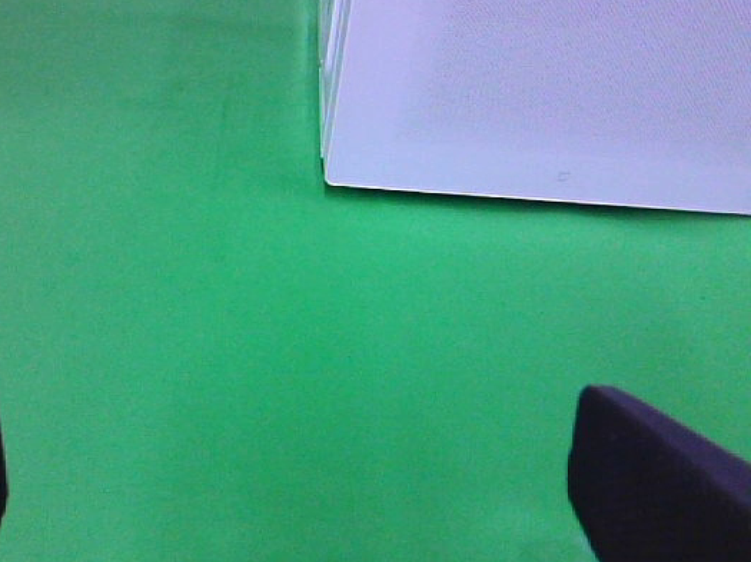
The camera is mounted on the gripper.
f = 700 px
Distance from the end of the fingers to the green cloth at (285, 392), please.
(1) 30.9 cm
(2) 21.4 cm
(1)
